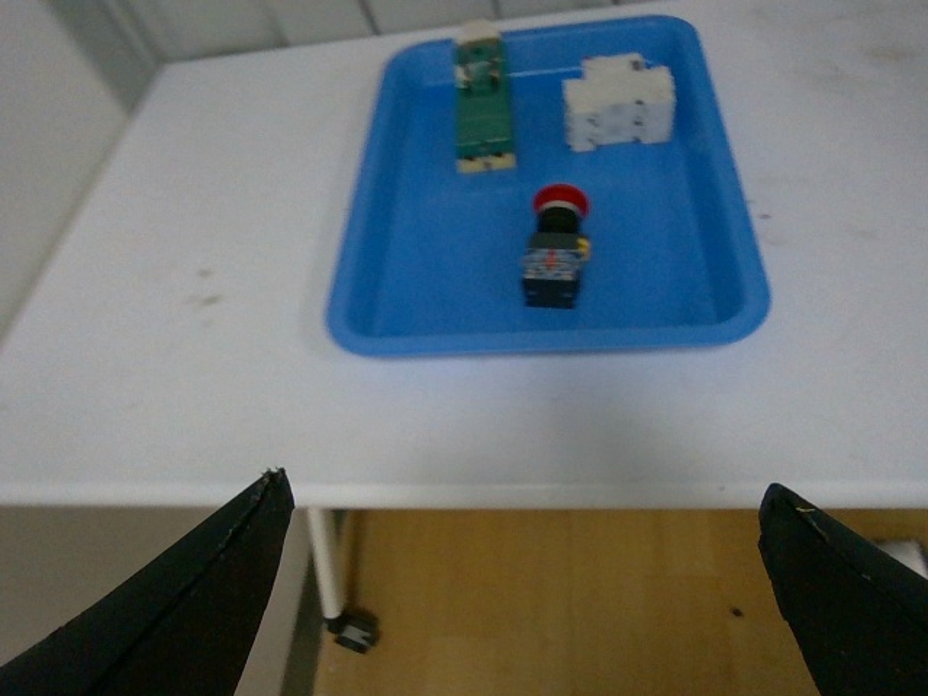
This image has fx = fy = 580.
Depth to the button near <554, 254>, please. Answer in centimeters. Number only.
36.1

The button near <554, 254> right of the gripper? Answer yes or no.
yes

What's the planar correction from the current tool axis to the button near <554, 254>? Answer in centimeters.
4.8 to the right / 5.6 down

